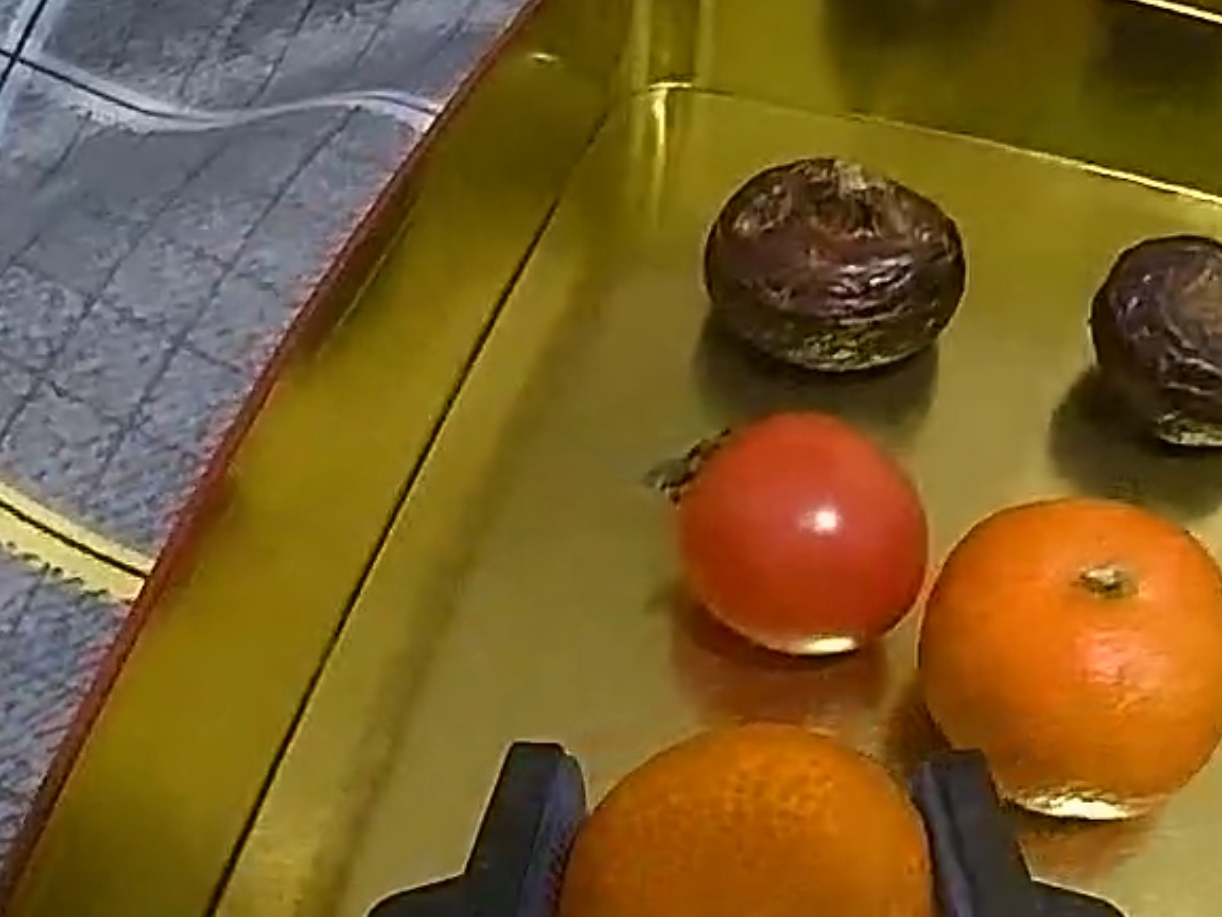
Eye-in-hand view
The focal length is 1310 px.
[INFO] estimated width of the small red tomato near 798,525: 3 centimetres
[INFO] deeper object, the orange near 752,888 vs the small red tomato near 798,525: the small red tomato
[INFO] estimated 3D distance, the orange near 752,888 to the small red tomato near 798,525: 7 centimetres
